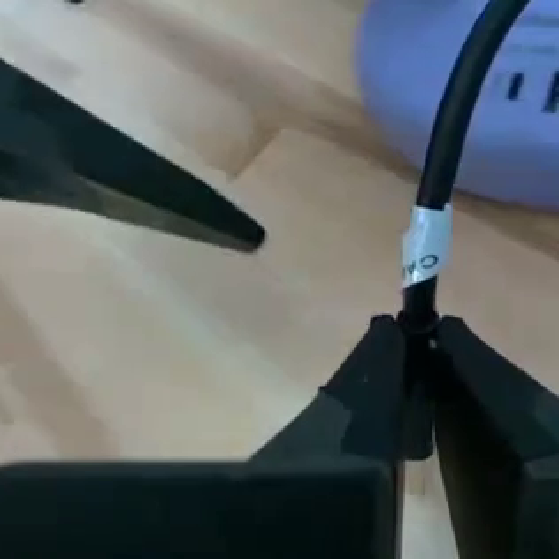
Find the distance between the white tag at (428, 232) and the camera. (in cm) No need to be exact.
10 cm

